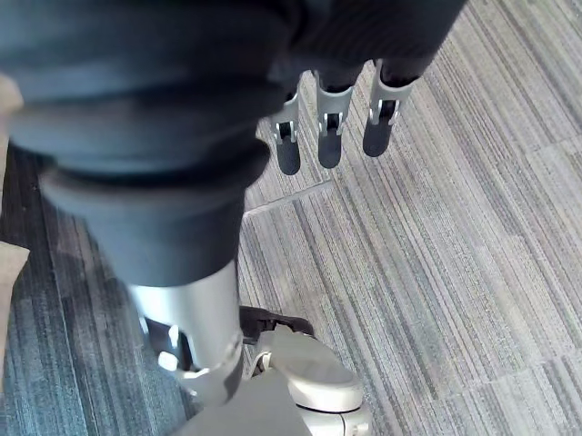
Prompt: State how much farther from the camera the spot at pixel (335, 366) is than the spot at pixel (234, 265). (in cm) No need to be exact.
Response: 25 cm.

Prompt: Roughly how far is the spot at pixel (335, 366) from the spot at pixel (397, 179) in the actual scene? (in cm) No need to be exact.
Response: 40 cm.

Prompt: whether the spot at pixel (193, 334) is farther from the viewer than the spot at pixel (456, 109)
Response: No.

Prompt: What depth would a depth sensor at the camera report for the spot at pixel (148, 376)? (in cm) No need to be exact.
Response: 56 cm.

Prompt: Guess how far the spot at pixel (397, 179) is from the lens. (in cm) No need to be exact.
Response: 57 cm.

